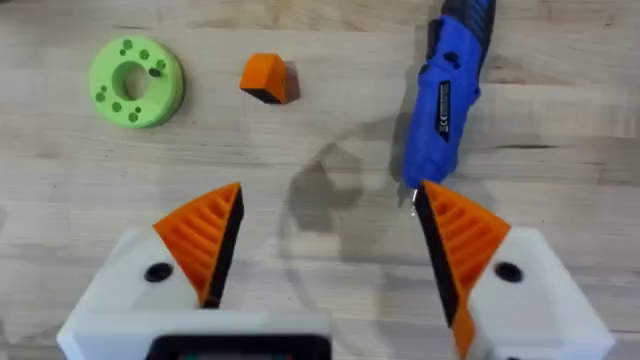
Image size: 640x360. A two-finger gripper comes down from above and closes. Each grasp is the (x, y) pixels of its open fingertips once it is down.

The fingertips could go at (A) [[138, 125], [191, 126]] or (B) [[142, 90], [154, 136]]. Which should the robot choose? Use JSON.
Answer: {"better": "B", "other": "finger_hits_object"}

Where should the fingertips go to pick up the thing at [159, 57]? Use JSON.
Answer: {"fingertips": [[127, 136], [140, 89]]}

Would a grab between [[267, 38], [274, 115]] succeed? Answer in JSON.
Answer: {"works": true}

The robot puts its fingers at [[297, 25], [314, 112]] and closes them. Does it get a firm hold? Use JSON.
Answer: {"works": false, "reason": "misses"}

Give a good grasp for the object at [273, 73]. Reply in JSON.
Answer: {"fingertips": [[226, 78], [299, 71]]}

